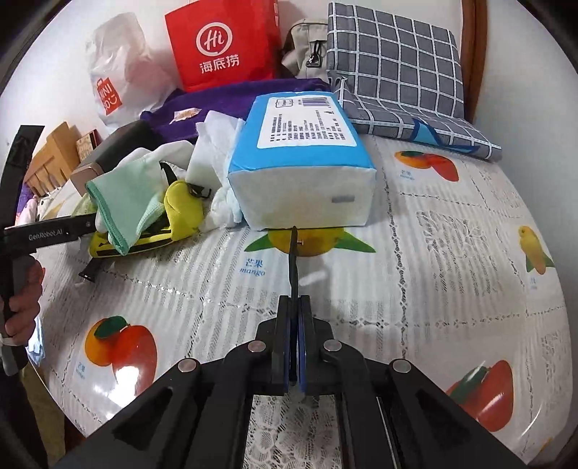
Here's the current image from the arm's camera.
(1) Would you say the spot at [148, 160] sits under 37 centimeters away from the camera?
Solution: Yes
(2) How far apart, point to point, are the spot at [148, 160] and the spot at [218, 125]? Round it.
Solution: 7 centimeters
(3) Estimate how far the spot at [302, 128] lies from the spot at [448, 296] in the physical scene. Round it.
Solution: 15 centimeters
